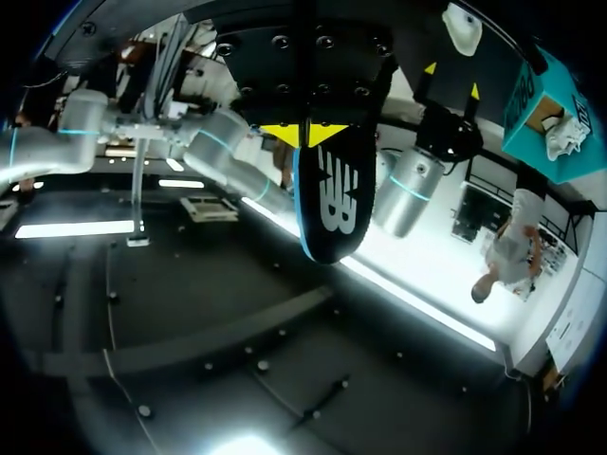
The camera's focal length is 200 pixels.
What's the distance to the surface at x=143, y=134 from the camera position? The photo places the surface at x=143, y=134 at a depth of 0.57 metres.
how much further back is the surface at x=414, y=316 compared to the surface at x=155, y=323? The distance from the camera to the surface at x=414, y=316 exceeds that to the surface at x=155, y=323 by 0.77 metres.
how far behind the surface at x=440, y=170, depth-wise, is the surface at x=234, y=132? The surface at x=234, y=132 is farther from the camera than the surface at x=440, y=170 by 0.16 metres.
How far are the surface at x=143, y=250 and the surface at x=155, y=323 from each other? The surface at x=143, y=250 and the surface at x=155, y=323 sit about 1.58 metres from each other.
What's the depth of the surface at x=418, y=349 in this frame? The camera is separated from the surface at x=418, y=349 by 2.38 metres.
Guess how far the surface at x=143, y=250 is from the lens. Measured from the camera, the surface at x=143, y=250 is 2.62 metres away.
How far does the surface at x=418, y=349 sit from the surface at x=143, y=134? The Euclidean distance from the surface at x=143, y=134 to the surface at x=418, y=349 measures 3.95 metres.
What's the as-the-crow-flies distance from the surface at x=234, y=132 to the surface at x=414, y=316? As the crow flies, the surface at x=234, y=132 to the surface at x=414, y=316 is 3.16 metres.
